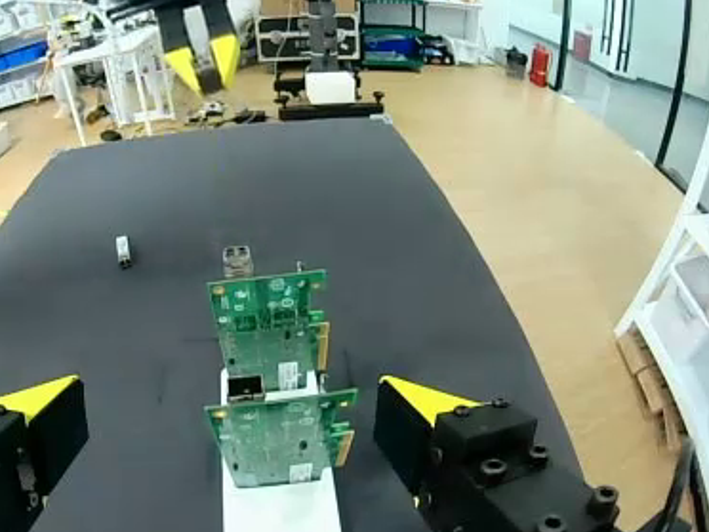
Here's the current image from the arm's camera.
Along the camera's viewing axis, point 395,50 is 349 cm out.
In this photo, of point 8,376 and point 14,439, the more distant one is point 8,376.
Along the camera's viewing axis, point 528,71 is 387 cm out.
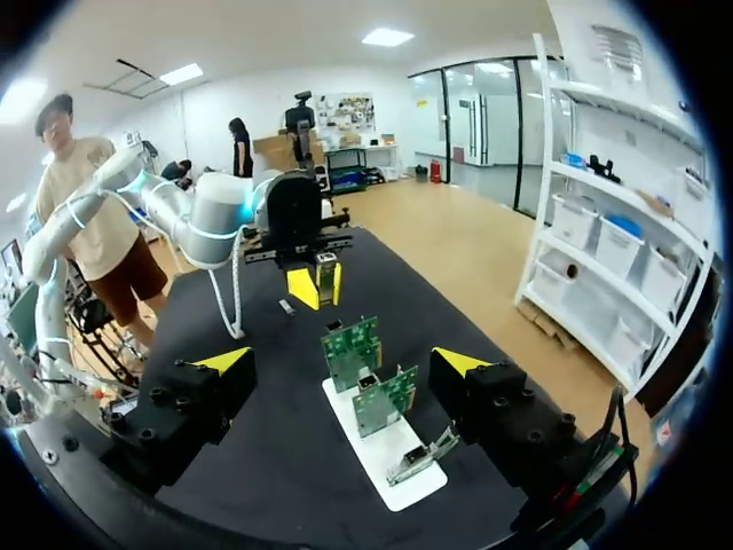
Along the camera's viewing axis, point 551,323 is 112 cm out.
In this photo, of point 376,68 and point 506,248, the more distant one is point 376,68.
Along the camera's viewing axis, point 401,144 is 435 cm out.
